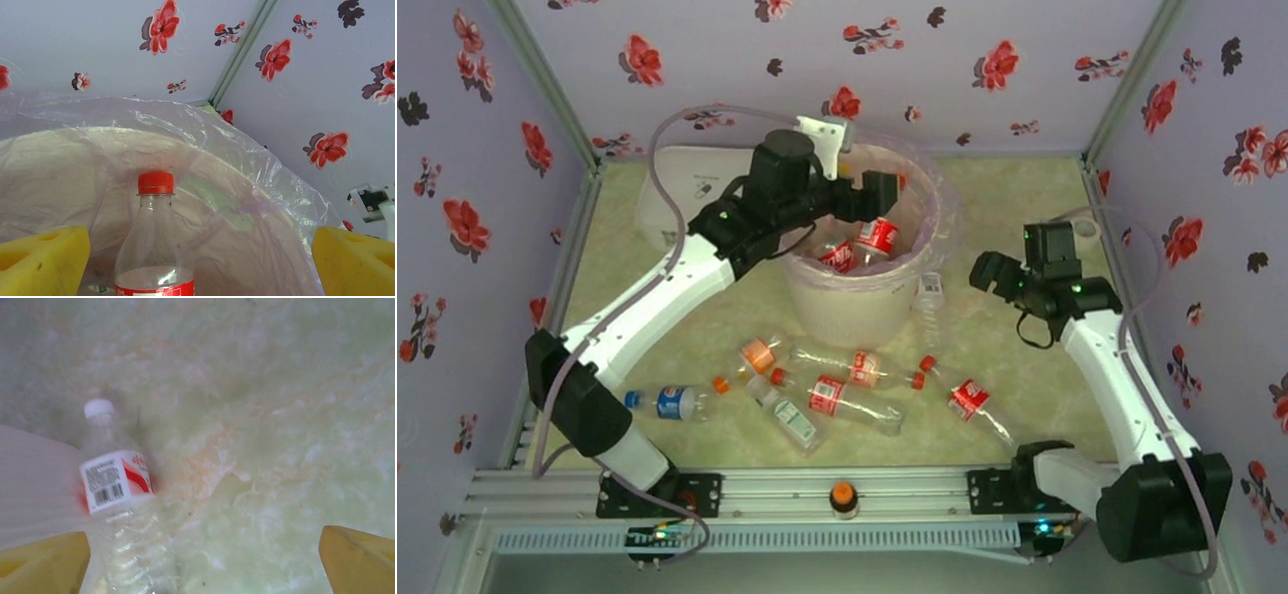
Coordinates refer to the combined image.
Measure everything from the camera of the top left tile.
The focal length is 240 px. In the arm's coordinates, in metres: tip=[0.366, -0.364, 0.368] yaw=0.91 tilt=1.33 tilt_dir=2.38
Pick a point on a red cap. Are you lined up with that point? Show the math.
Red cap: at (156, 183)
Going straight down, the gripper lands at: (141, 294)
Error right in the image ≈ -0.006 m, after correcting for the viewing angle (in raw pixels, the point is right of the landing spot)
Error up in the image ≈ 0.075 m
Image right, in the arm's axes = (cos(yaw), sin(yaw)) = (cos(0.91), sin(0.91)) = (0.614, 0.790)
Image up, in the arm's axes = (-sin(yaw), cos(yaw)) = (-0.790, 0.614)
Move = error right × image right + error up × image up = -0.006 × (0.614, 0.790) + 0.075 × (-0.790, 0.614) = (-0.063, 0.041) m
New position = tip + move = (0.366, -0.364) + (-0.063, 0.041) = (0.303, -0.323) m
Length of the move = √((-0.063)² + 0.041²) = 0.075 m
Lined up (within 0.02 m)? 0.075 ≥ 0.02, so no
